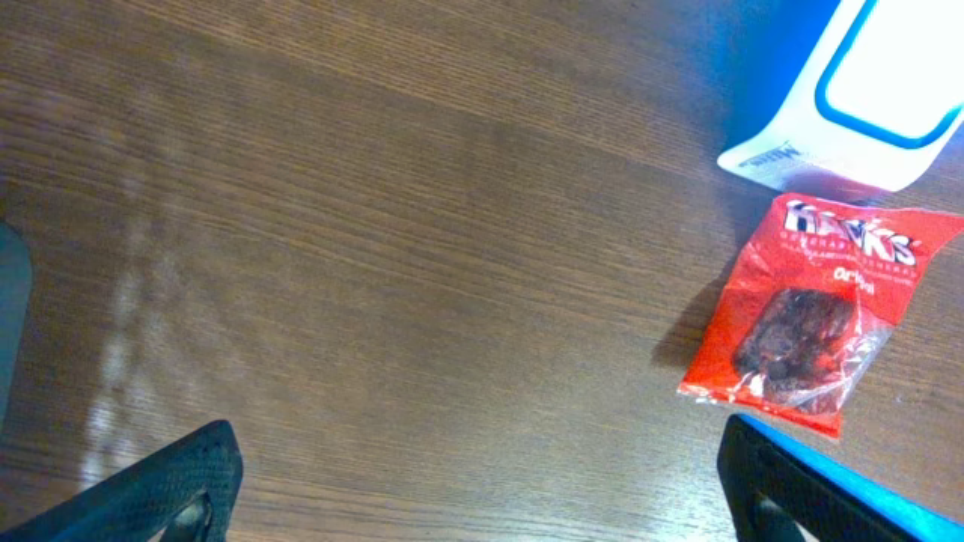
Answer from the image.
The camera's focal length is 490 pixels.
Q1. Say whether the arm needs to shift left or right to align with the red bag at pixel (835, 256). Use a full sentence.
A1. Relative to the gripper, the red bag is on the right.

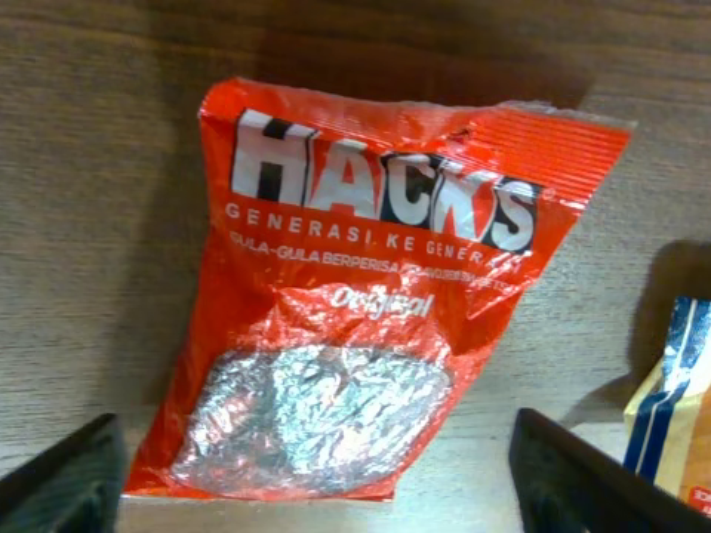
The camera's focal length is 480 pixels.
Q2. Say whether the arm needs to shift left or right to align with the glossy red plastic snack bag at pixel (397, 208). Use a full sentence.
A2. Relative to the gripper, the glossy red plastic snack bag is on the right.

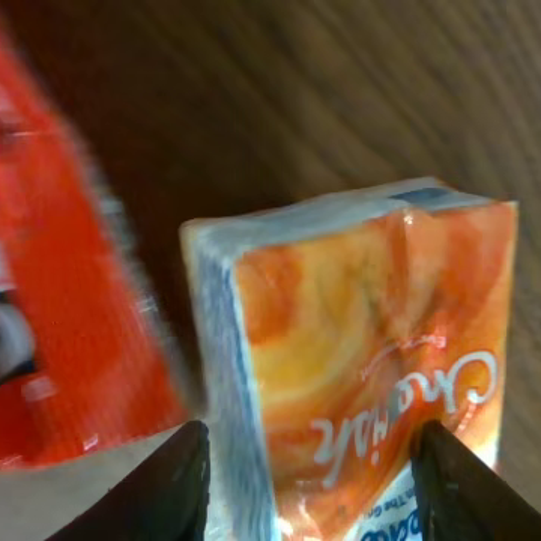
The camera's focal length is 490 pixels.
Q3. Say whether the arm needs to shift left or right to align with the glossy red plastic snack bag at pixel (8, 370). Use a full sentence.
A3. Relative to the gripper, the glossy red plastic snack bag at pixel (8, 370) is on the left.

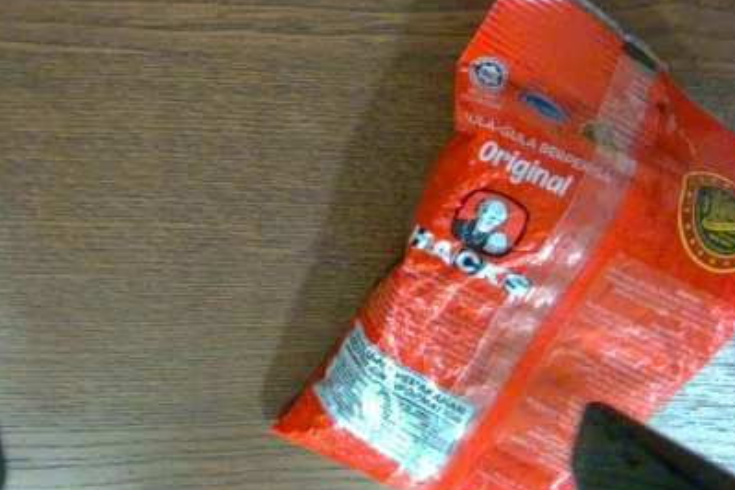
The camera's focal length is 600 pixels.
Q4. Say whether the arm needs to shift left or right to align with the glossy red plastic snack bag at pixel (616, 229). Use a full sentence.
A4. Relative to the gripper, the glossy red plastic snack bag is on the right.

